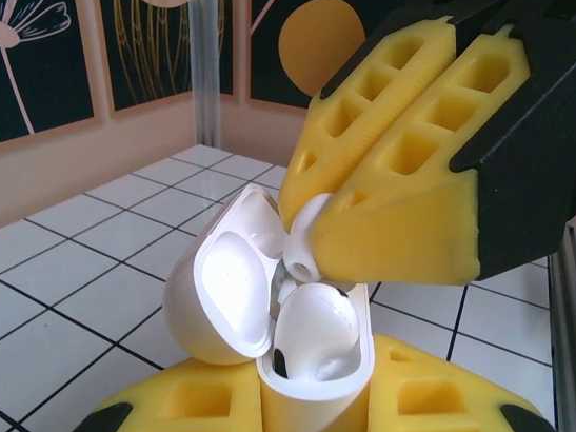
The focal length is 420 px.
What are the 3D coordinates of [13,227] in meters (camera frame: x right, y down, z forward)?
(-0.387, 0.015, 0.595)

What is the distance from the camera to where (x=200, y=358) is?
71 mm

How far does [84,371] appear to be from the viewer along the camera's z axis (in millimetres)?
391

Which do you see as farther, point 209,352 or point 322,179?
point 322,179

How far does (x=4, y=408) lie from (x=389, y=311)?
38.0 cm

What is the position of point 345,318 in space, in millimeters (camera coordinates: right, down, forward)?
(10, 18, 72)

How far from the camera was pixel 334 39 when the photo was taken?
2.460ft

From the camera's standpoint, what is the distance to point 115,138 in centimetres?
74.4

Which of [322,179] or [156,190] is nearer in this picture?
[322,179]

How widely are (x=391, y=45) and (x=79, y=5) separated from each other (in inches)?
26.11

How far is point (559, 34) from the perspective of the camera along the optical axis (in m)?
0.08

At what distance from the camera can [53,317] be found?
0.45 meters

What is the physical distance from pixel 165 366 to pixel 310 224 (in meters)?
0.36

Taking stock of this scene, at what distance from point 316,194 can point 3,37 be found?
61.7 cm

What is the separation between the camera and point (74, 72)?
640mm

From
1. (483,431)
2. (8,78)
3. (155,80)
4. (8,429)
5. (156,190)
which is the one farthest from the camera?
(155,80)

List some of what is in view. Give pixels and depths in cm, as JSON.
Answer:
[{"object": "white charging case", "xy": [315, 391], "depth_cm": 6.8}]

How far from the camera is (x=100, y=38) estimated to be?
0.66 m
